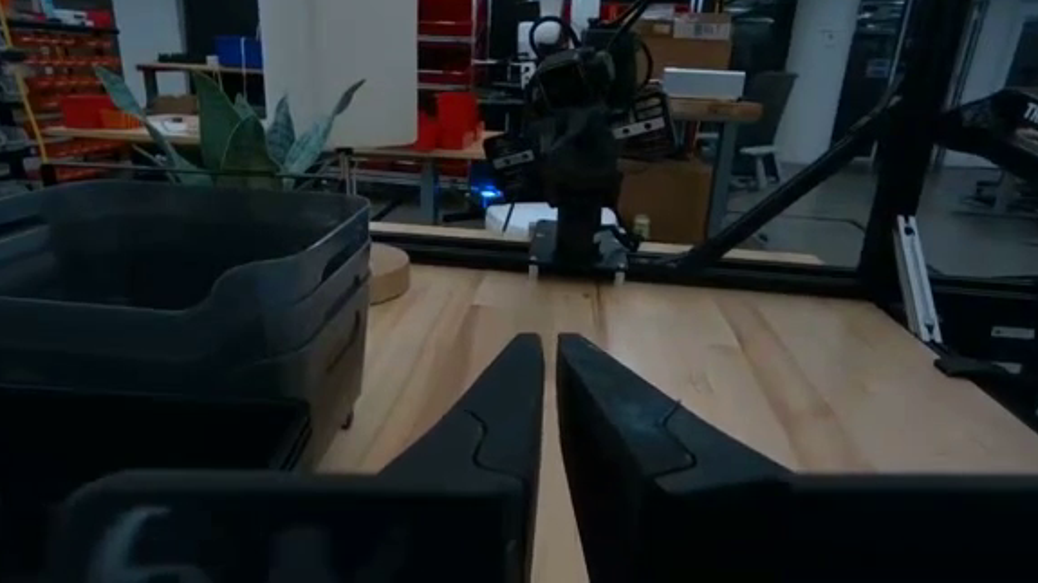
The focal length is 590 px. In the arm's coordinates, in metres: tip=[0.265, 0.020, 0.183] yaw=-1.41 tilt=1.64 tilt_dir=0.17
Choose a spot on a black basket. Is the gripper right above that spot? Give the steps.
Black basket: pixel (20, 444)
Going straight down, the gripper lands: below the image
Offset right in the image ~ -0.243 m
Offset up in the image ~ 0.147 m
Image right, in the arm's axes = (cos(yaw), sin(yaw)) = (cos(-1.41), sin(-1.41)) = (0.160, -0.987)
Image up, in the arm's axes = (-sin(yaw), cos(yaw)) = (0.987, 0.160)
Move = offset right * image right + offset up * image up = -0.243 * (0.160, -0.987) + 0.147 * (0.987, 0.160) = (0.106, 0.263) m
Target = tip + move = (0.265, 0.020) + (0.106, 0.263) = (0.371, 0.283) m
Distance to move = sqrt(0.106**2 + 0.263**2) = 0.284 m
Lined up (within 0.02 m)? 0.284 >= 0.02, so no
